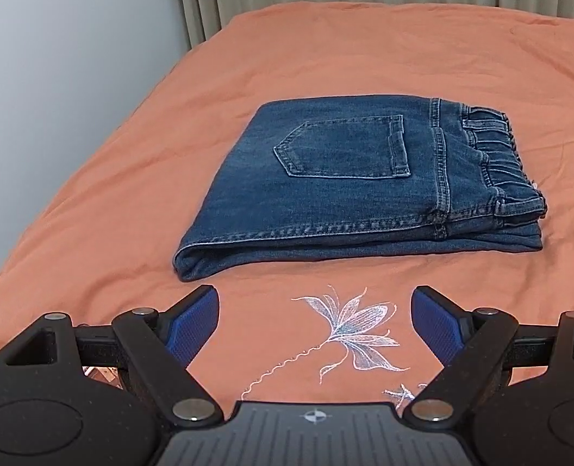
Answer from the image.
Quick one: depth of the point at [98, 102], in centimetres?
108.2

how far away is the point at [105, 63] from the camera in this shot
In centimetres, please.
108.9

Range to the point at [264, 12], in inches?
37.4

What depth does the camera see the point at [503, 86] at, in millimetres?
539

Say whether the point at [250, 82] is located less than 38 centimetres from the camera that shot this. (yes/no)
no

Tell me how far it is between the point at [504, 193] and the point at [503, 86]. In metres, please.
0.421

